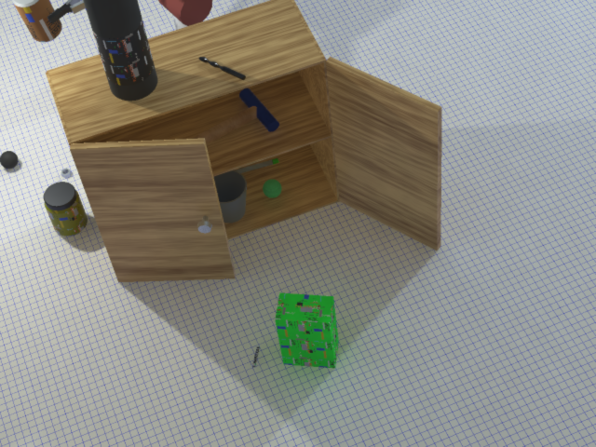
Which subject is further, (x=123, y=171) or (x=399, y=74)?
(x=399, y=74)

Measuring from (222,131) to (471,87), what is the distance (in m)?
0.637

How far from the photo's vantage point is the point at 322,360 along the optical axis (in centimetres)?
228.6

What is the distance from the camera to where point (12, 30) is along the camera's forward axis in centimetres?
294.4

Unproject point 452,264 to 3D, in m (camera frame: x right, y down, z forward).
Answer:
(0.307, 0.082, 2.421)

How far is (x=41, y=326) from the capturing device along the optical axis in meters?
2.419

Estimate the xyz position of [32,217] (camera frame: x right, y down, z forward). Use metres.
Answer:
(-0.566, -0.013, 2.589)

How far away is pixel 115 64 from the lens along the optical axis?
6.946 feet

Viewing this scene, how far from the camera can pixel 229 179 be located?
2.519 meters

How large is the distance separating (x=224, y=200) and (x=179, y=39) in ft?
1.365

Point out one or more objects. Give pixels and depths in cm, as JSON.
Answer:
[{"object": "ball", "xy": [272, 188], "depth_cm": 252.6}, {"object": "box", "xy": [307, 330], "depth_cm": 220.4}]

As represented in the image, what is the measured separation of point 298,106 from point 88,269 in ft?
1.791

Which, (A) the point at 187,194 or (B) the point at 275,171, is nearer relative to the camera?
(A) the point at 187,194

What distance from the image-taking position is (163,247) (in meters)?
2.362

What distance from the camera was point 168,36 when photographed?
7.480 feet

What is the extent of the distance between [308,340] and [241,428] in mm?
206

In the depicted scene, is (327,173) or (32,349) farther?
(327,173)

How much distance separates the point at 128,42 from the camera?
2079 millimetres
